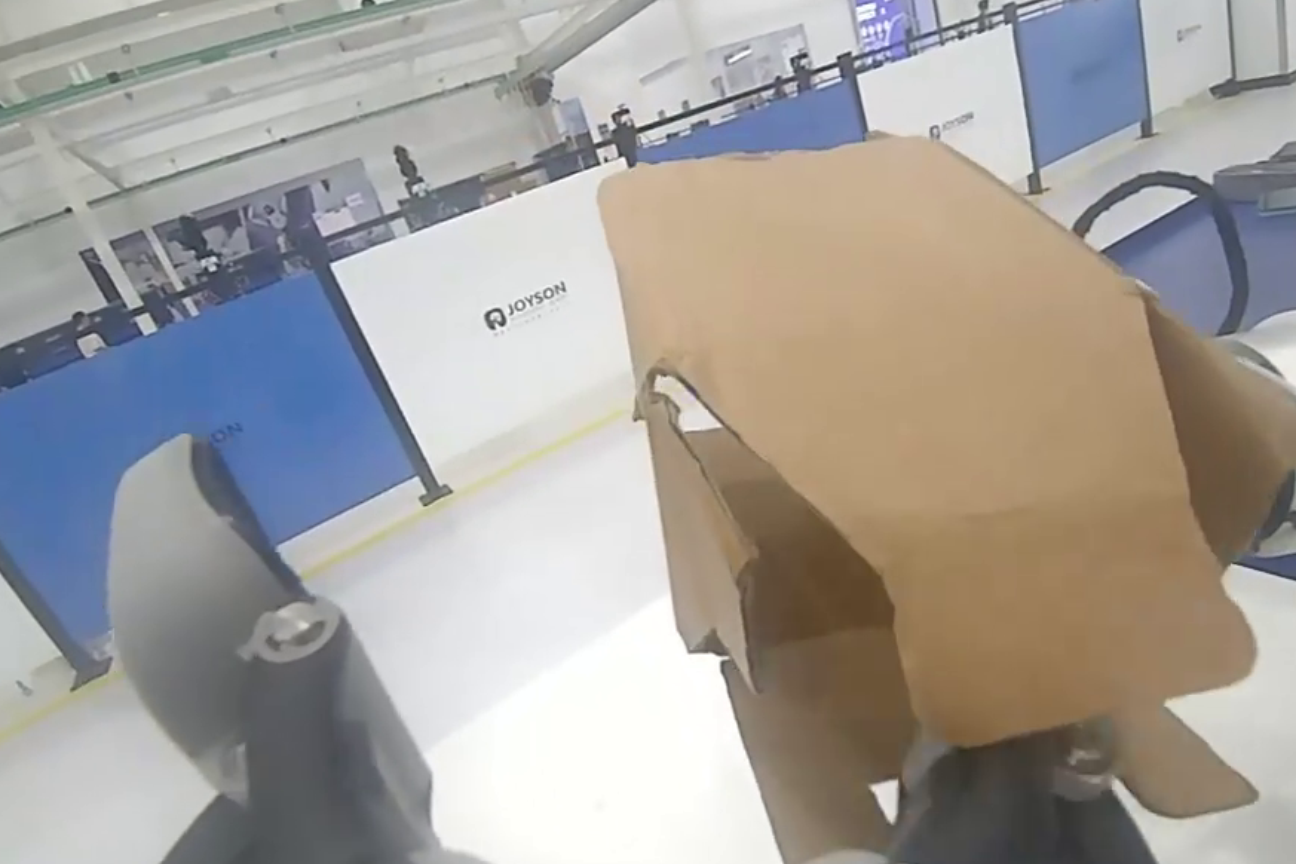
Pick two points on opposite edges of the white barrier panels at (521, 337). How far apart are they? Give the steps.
Physical size ≈ 106.5 cm
Edges: (474, 213), (557, 430)
Size in pixels = √((557 - 474)² + (430 - 213)²) = 232 px
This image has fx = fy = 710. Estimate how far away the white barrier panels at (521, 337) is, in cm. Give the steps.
Distance = focal length · physical size / size in pixels = 710 · 106.5 / 232 = 325.9 cm
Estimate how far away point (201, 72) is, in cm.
451.1
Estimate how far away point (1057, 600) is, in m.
0.087
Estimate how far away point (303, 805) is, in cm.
6.8
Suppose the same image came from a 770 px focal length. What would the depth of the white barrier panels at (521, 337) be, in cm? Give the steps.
Distance = focal length · physical size / size in pixels = 770 · 106.5 / 232 = 353.5 cm
